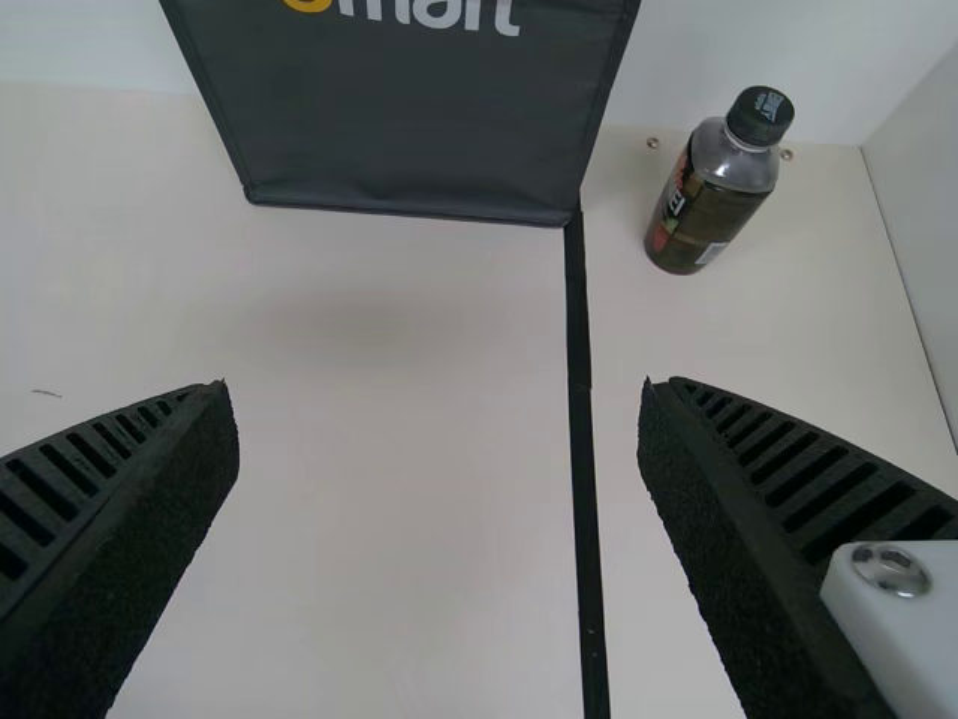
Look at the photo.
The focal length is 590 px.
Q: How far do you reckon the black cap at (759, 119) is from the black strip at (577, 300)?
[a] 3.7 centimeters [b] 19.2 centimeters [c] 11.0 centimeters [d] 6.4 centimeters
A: b
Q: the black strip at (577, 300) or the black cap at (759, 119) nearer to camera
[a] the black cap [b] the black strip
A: a
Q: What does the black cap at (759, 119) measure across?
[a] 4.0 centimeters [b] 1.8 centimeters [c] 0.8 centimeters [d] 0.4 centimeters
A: a
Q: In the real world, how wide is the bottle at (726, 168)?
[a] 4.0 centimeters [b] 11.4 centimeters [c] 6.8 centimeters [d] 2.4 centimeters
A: c
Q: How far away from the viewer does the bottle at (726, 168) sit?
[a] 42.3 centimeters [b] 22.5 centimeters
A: a
